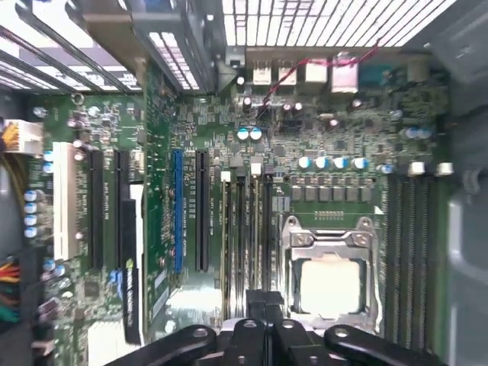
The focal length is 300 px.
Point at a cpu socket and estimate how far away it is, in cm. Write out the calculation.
Position in the image: (329, 286)
Endpoints: (280, 274), (378, 274)
Size in the image = 378 - 280 = 98 px
True size ~ 7.3 cm
Depth = focal length * true size / size in the image = 300 * 7.3 / 98 = 22.3 cm
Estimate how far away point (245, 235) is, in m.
0.23
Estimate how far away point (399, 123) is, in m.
0.23
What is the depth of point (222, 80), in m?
0.23
